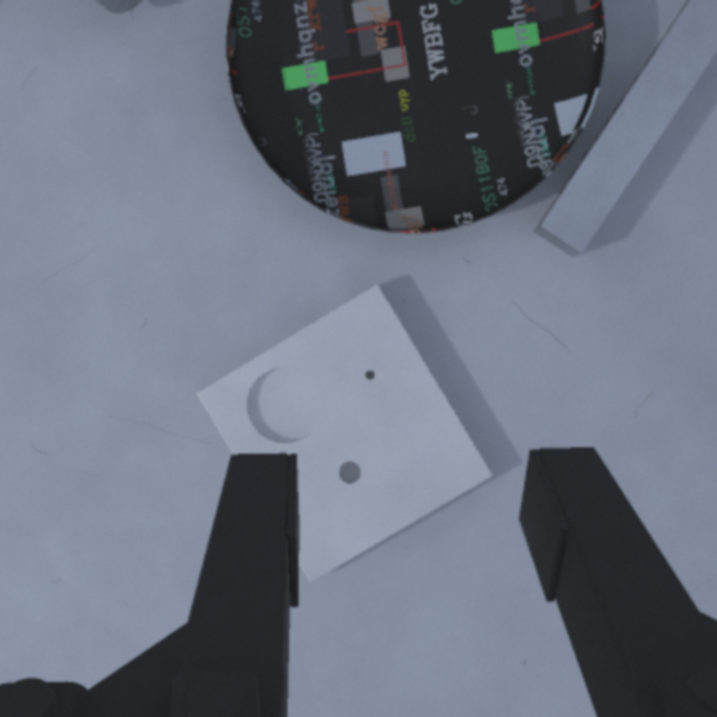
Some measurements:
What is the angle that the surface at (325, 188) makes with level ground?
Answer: About 23 deg
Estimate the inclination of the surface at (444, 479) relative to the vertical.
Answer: About 90 deg
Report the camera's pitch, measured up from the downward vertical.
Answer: About 0 deg
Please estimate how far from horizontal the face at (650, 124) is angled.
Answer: About 0 deg
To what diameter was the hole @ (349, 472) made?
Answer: About 1 cm
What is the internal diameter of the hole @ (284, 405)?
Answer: About 3 cm
